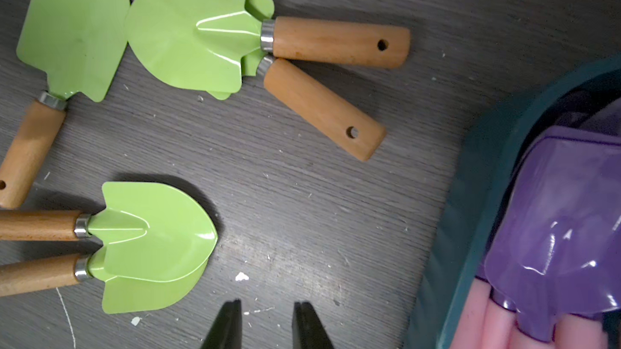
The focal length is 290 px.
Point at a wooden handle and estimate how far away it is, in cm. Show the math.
Location: (354, 130)
Endpoints: (267, 71), (377, 147)
Span in pixels = √((377 - 267)² + (147 - 71)²) = 134 px
True span ≈ 7.8 cm
Distance = focal length · true span / span in pixels = 290 · 7.8 / 134 = 16.9 cm
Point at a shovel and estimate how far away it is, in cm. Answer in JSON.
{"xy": [72, 38], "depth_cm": 21.8}
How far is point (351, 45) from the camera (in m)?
0.17
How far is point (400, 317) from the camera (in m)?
0.20
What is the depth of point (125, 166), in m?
0.23
